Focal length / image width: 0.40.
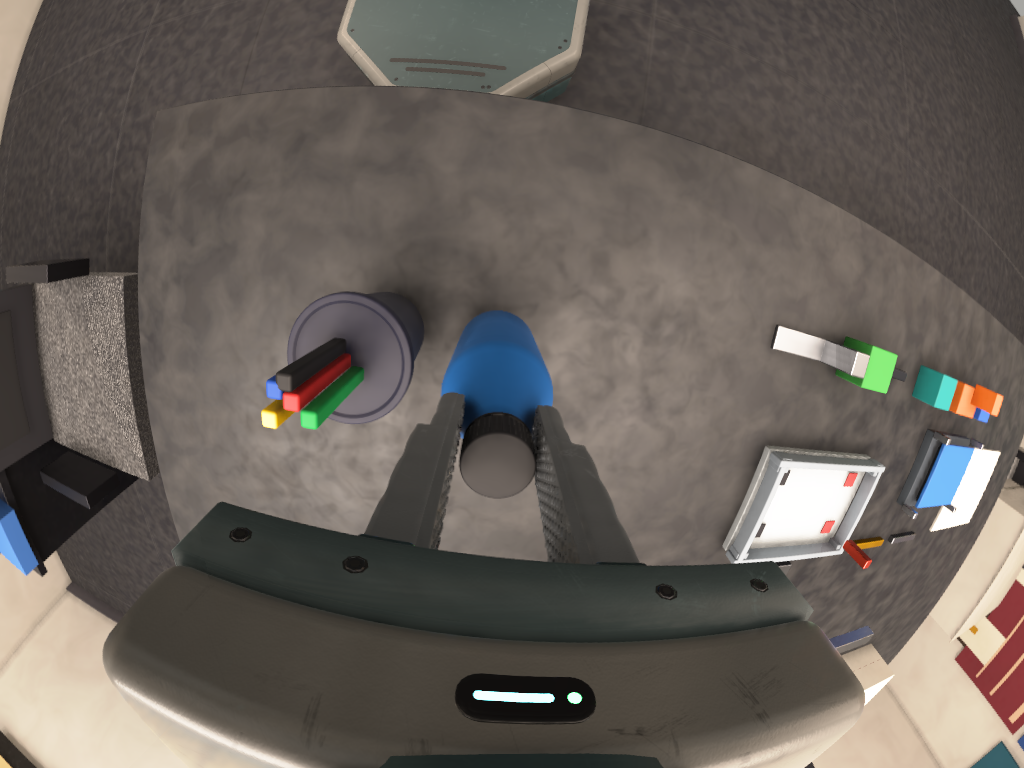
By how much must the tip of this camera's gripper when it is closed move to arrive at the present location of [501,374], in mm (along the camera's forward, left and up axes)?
(5, -2, 24)

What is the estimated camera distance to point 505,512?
0.432 m

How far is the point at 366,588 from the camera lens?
2.37 inches

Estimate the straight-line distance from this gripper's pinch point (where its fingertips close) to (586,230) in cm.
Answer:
21.9

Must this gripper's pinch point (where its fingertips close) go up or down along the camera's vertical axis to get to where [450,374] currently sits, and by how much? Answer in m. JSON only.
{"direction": "up", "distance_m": 0.024}

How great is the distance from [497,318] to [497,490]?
0.572 feet

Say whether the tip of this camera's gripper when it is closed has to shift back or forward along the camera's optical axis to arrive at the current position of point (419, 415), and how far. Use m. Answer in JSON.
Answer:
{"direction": "forward", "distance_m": 0.186}

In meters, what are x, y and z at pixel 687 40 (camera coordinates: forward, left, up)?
(0.851, -0.523, 1.023)

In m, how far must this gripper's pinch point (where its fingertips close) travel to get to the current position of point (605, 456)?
0.239

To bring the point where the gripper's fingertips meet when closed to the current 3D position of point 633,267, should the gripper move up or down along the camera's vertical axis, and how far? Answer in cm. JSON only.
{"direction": "up", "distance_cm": 12.5}

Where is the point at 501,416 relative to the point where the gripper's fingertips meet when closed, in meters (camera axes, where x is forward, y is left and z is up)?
(-0.031, -0.003, 0.005)

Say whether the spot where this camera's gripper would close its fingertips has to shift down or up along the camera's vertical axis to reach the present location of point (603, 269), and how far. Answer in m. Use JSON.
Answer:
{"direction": "up", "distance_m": 0.122}

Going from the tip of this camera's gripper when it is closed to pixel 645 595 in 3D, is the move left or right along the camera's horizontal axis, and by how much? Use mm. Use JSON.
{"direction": "right", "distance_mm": 32}

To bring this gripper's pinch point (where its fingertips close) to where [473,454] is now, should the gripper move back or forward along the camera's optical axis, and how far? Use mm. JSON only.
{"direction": "back", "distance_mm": 44}

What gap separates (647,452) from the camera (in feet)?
1.364

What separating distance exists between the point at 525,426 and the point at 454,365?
0.229 ft

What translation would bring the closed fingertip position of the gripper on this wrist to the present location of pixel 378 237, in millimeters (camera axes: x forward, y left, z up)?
(132, 112, 149)

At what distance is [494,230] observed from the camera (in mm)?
342

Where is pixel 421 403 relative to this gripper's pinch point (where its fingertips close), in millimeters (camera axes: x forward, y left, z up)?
(182, 80, 0)

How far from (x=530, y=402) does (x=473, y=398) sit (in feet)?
0.095
